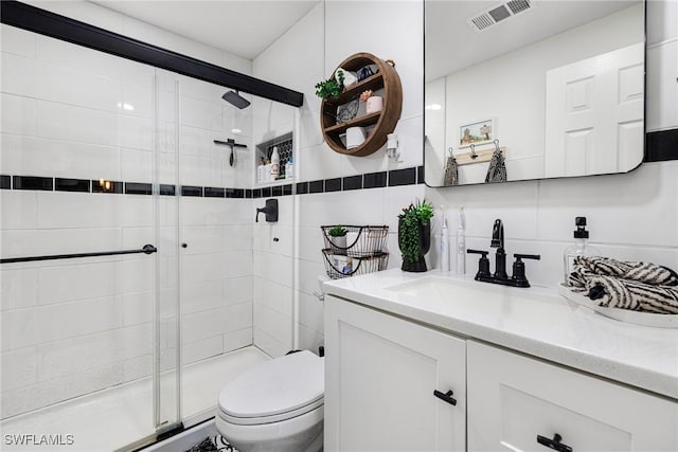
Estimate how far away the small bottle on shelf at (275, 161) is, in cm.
209.8
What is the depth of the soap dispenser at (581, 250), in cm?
84.0
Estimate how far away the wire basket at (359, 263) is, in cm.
137.6
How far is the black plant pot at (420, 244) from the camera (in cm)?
116.0
